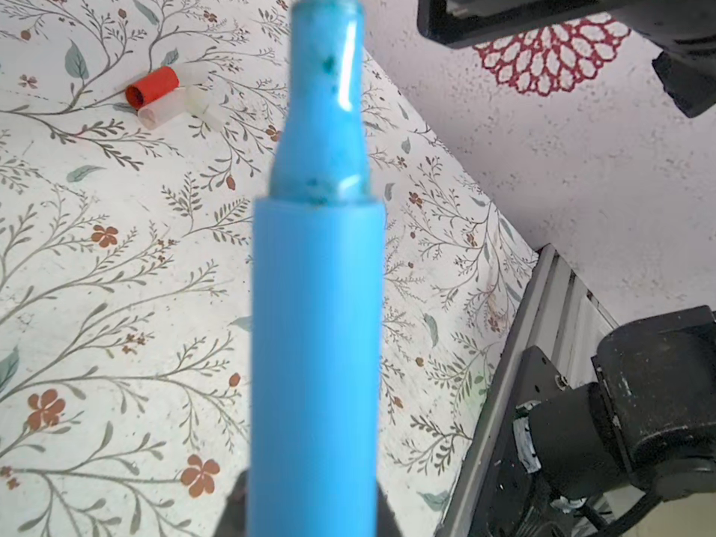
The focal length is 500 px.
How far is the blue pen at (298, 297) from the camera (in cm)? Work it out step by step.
True span ≈ 1.4 cm
Edges: (252, 296), (382, 299)
Span in pixels = √((382 − 252)² + (299 − 296)²) = 130 px
Depth = focal length × true span ÷ span in pixels = 500 × 1.4 ÷ 130 = 5.4 cm
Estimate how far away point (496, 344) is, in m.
0.445
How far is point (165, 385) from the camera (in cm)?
24.7
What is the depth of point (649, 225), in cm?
57.6
